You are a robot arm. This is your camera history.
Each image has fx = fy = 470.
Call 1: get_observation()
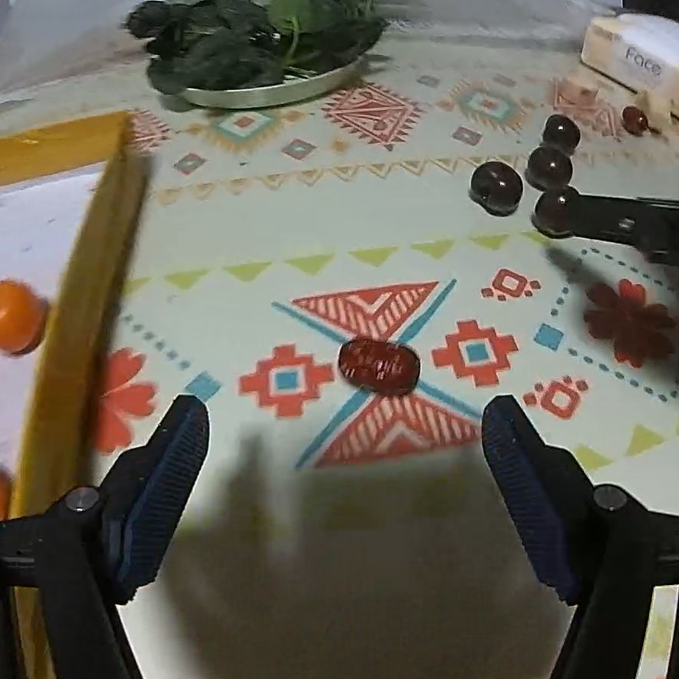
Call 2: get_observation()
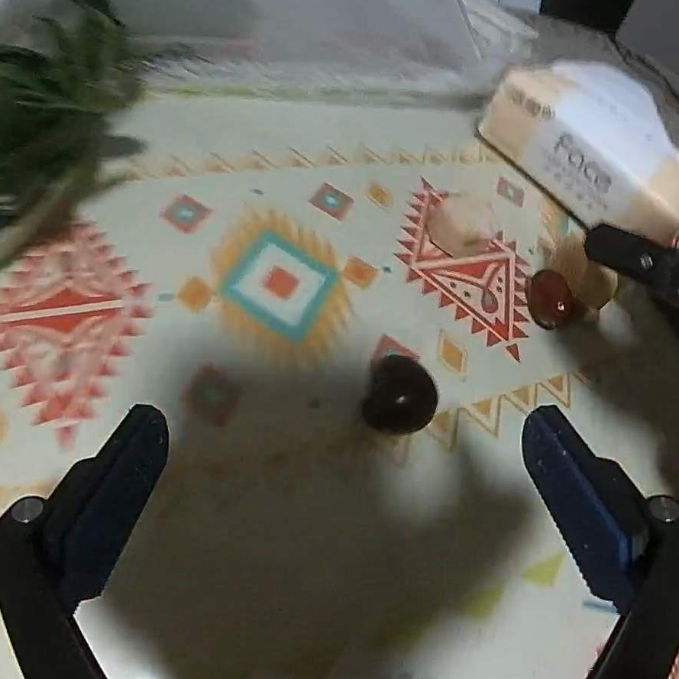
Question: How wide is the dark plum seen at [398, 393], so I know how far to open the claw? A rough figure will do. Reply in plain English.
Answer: A gripper closing on the dark plum seen at [398, 393] needs an opening of about 26 millimetres.

